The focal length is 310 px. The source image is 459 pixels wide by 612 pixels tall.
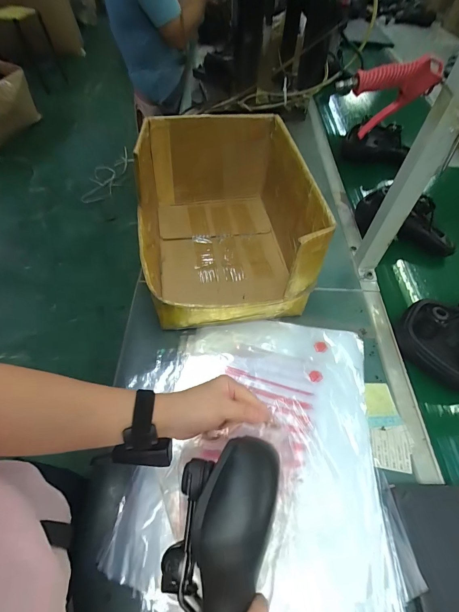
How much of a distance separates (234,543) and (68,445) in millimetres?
197

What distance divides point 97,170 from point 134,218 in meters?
0.52

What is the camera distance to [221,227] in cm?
84.0

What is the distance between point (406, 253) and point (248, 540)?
78.9 cm

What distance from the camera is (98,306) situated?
1551 millimetres

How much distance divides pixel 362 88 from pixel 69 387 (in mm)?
538

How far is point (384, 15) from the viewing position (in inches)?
62.54

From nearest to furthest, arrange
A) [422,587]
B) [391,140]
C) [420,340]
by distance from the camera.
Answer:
[422,587]
[420,340]
[391,140]

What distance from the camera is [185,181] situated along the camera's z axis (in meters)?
0.81

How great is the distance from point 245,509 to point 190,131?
68.3 centimetres

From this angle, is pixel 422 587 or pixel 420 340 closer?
pixel 422 587

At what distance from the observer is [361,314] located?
66.1 cm

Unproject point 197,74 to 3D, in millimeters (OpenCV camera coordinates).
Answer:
(-111, -800, 1088)

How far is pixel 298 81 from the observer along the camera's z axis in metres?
1.04

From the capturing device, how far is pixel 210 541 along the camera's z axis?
292 mm

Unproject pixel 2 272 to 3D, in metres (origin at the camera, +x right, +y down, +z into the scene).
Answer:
(-1.083, -0.161, 1.500)

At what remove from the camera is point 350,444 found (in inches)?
19.88

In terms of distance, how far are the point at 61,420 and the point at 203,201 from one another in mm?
643

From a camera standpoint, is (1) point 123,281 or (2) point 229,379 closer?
(2) point 229,379

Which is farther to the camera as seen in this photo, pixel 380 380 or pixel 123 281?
pixel 123 281

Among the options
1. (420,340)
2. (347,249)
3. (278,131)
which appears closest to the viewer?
(420,340)

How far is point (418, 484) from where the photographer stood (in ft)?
1.55

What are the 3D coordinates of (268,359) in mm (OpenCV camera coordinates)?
(74, 102, 599)
